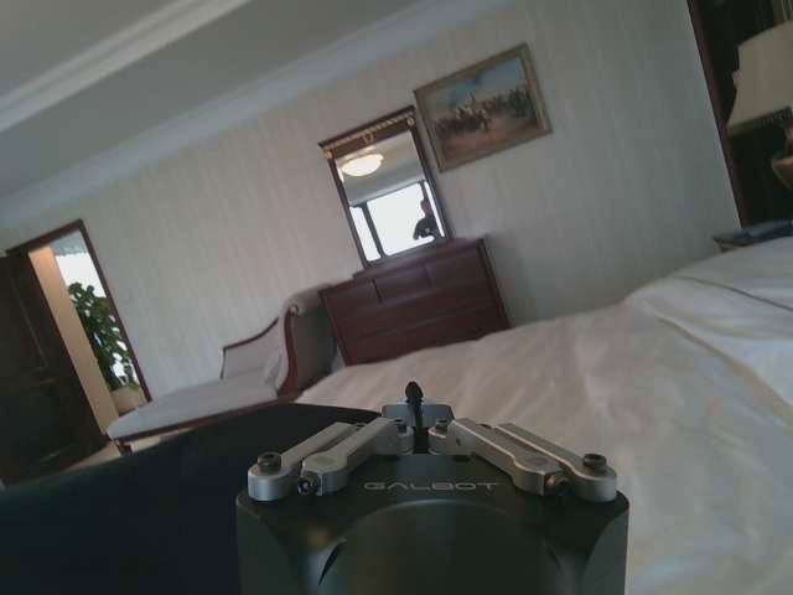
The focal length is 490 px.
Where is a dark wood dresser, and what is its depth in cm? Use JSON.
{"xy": [434, 298], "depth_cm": 317.6}
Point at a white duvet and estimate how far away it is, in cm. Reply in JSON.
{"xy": [670, 381], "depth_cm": 83.7}
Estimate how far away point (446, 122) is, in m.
3.403
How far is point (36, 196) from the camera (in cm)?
431.5
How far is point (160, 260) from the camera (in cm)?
414.5
